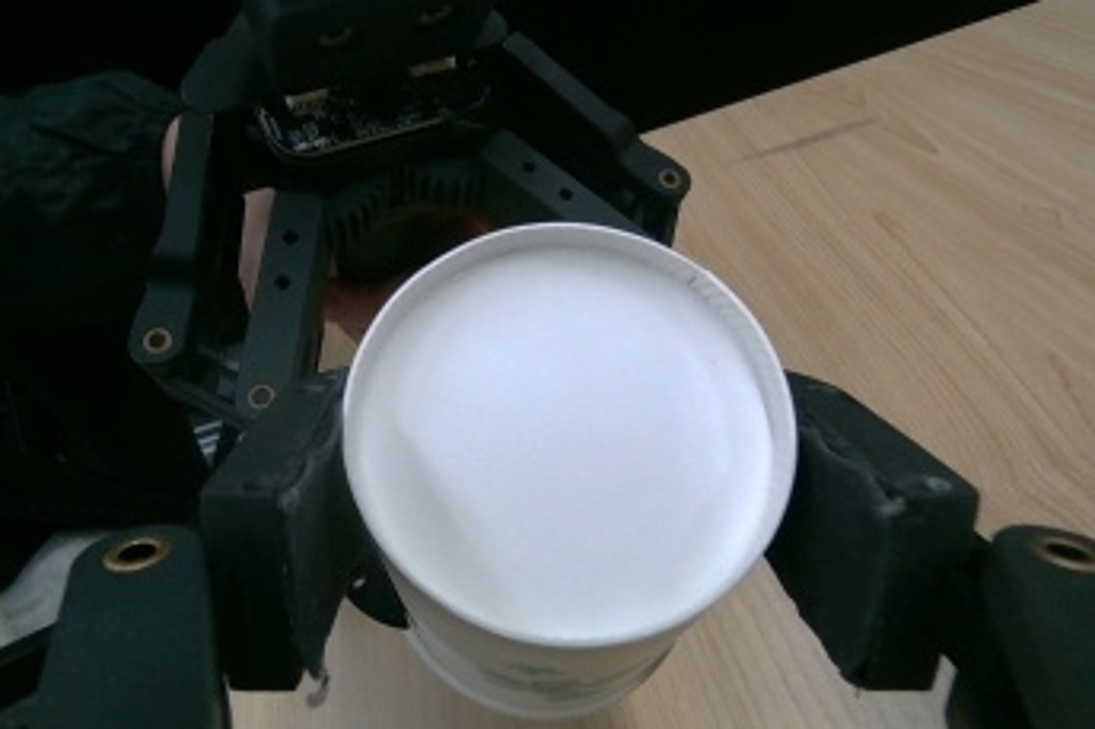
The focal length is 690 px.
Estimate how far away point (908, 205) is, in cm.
35.3
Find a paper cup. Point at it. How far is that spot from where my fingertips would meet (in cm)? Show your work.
Where the fingertips would meet: at (552, 421), depth ≈ 11.2 cm
Paper cup: at (571, 415), depth ≈ 8.5 cm
Forward = object depth - fingertip depth = 8.5 - 11.2 = -2.7 cm
Right of the fingertips ≈ 0.0 cm
Down from the fingertips ≈ -0.2 cm
Distance = √(forward² + right² + down²) = √((-2.7)² + 0.0² + (-0.2)²) = 2.7 cm
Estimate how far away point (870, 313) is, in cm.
30.9
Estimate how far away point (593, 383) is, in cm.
8.6
